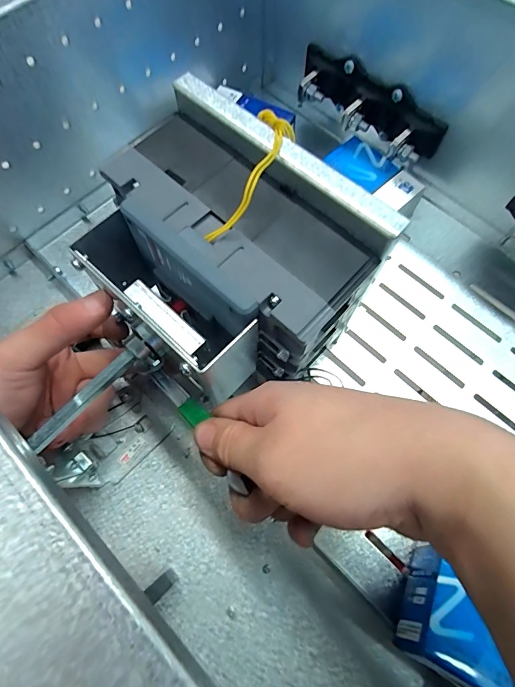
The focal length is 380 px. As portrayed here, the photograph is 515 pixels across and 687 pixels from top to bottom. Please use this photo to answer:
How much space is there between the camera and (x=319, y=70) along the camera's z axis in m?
0.369

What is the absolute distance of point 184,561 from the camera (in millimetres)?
269

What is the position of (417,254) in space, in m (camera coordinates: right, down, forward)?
(0.152, -0.085, 0.359)

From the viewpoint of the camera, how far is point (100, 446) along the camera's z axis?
0.957 feet

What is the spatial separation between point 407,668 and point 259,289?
0.264 metres

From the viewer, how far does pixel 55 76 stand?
271 millimetres

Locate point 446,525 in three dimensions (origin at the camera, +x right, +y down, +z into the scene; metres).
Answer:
(0.066, 0.064, 0.132)

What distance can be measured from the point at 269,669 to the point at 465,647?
0.122 m

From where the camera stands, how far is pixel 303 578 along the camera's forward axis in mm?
264

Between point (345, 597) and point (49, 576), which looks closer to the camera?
point (49, 576)

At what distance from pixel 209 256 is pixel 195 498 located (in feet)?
0.600

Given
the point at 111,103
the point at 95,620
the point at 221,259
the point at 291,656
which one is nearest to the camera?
the point at 95,620

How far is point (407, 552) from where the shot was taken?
0.269 m

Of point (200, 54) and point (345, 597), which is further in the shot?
point (200, 54)

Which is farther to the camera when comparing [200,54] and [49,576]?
[200,54]

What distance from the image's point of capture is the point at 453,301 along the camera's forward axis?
0.342m

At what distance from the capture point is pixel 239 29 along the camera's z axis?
362 mm

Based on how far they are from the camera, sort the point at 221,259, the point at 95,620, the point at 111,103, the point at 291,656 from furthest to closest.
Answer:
the point at 111,103, the point at 291,656, the point at 221,259, the point at 95,620

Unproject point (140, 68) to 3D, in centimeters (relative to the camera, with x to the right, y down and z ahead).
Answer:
(-9.9, -23.3, 32.0)

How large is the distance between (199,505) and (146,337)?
0.136 m

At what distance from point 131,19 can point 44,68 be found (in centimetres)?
8.2

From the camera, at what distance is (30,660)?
115 millimetres

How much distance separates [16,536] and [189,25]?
39.3 centimetres
